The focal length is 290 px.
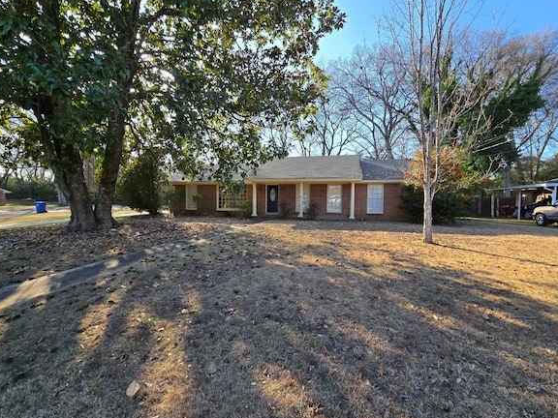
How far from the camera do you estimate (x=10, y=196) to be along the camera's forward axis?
150 ft

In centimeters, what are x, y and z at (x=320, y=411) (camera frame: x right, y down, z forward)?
(30, 147, 214)

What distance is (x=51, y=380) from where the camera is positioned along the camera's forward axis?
99.8 inches

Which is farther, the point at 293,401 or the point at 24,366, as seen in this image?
the point at 24,366

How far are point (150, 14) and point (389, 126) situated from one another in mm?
27580

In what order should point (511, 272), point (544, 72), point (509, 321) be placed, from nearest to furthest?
1. point (509, 321)
2. point (511, 272)
3. point (544, 72)

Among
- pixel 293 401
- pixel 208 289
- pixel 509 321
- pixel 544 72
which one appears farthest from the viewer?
pixel 544 72

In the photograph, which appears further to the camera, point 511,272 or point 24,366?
point 511,272

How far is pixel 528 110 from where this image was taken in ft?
68.1

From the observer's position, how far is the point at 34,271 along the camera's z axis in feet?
18.8

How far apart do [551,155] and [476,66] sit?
32.0 meters

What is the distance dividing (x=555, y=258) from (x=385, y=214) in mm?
9789

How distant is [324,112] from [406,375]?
32.0 metres

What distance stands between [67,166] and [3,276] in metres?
4.47

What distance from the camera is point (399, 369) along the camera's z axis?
2601 mm

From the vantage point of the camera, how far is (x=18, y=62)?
4.17 metres

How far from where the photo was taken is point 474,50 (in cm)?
1055

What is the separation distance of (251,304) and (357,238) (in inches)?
246

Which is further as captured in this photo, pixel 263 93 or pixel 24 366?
pixel 263 93

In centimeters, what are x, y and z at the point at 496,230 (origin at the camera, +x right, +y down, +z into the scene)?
(914, 91, 1231)

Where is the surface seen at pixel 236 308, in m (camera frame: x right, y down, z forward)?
(-0.54, 1.27, 3.77)

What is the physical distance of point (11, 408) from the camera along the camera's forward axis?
7.37ft

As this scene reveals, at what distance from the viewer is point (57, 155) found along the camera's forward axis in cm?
884
